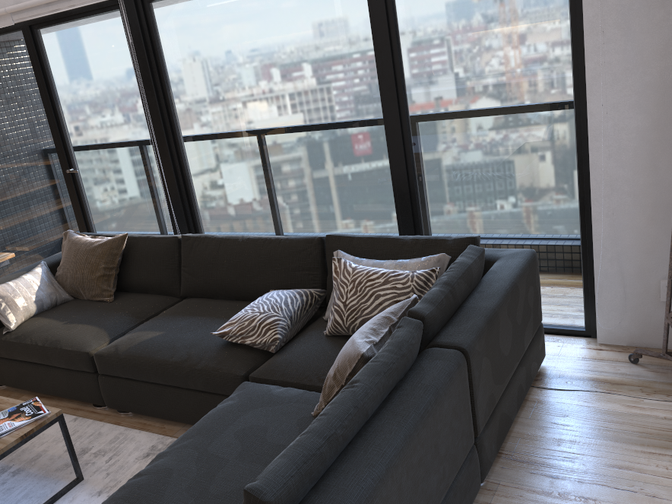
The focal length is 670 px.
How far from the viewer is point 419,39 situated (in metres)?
3.31

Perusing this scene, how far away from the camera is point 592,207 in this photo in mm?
3113

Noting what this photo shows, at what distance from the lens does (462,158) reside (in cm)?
342

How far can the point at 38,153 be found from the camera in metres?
4.98

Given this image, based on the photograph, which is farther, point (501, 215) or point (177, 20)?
point (177, 20)

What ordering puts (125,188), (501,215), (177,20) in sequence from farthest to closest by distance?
(125,188), (177,20), (501,215)

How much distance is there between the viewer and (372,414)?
197 cm

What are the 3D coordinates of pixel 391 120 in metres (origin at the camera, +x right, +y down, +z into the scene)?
(0.29, -0.68, 3.49)

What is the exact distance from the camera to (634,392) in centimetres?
288

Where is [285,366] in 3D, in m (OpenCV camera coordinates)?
(-0.21, 0.48, 2.81)

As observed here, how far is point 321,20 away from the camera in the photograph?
3.53 m

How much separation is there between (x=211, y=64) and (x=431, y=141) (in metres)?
1.42

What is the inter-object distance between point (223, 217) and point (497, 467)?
2453 millimetres

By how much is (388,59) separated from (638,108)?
1194 millimetres

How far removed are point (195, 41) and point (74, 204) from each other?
1736 mm

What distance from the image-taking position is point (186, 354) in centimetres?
308

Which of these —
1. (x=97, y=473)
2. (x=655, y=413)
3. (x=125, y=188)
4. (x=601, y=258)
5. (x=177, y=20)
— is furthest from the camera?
(x=125, y=188)

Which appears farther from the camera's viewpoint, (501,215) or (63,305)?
(63,305)

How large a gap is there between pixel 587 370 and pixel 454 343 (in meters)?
1.13

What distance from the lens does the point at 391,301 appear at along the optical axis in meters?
2.78

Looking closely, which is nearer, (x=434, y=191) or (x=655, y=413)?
(x=655, y=413)

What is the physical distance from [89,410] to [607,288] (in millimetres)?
2664

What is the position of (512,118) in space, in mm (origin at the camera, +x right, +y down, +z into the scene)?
(842, -635, 3230)
